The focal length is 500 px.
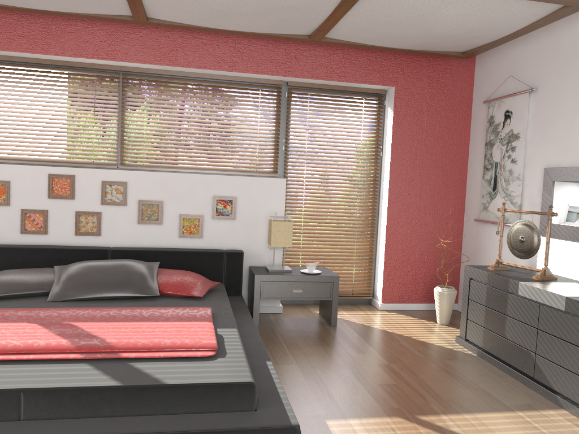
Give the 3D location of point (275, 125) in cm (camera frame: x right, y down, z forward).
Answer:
(-13, -85, 465)

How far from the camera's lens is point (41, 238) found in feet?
13.3

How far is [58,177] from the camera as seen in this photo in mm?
4045

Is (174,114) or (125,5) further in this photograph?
(174,114)

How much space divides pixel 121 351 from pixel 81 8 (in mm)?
2630

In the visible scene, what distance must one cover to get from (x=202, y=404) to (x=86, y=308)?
1.27 metres

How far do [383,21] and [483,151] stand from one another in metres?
1.72

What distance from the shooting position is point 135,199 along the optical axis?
165 inches

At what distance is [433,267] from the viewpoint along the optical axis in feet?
16.0

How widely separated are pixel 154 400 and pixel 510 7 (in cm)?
311

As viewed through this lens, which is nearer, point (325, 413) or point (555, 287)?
point (325, 413)

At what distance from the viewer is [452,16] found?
3362mm

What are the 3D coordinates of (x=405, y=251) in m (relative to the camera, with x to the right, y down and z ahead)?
(1.11, 0.33, 4.79)

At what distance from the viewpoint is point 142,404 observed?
2037mm

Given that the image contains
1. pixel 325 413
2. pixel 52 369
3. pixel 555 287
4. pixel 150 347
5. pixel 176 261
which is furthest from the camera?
pixel 176 261

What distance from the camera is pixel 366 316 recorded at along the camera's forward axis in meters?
4.50

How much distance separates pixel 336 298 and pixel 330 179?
1.21m

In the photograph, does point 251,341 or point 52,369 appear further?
point 251,341

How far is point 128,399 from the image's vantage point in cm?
202

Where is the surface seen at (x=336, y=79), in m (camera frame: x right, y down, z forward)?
(0.42, -1.25, 4.54)

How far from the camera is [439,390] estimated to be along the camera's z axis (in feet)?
9.56

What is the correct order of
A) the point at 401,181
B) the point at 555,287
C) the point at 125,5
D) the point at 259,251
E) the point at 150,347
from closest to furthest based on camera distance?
1. the point at 150,347
2. the point at 555,287
3. the point at 125,5
4. the point at 259,251
5. the point at 401,181

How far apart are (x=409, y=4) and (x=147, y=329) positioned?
2.56 meters
